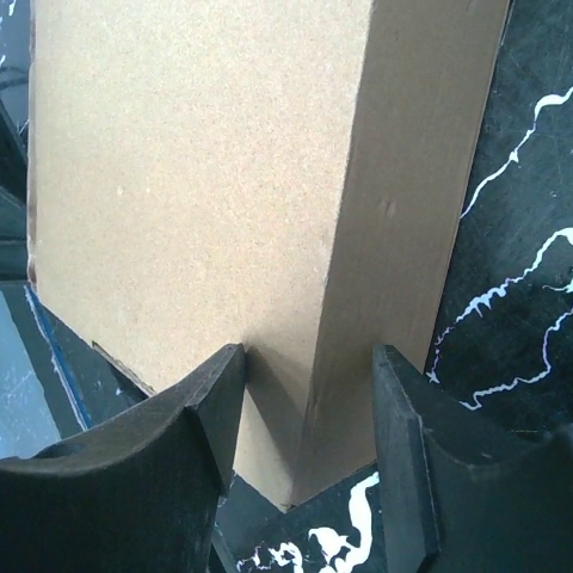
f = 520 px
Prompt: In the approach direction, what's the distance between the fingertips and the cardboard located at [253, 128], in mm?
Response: Around 36mm

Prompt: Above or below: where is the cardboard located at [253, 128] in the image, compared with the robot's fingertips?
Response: Above

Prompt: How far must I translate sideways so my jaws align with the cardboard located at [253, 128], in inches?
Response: Left by 0.5in

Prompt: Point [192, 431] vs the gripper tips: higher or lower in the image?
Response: Lower

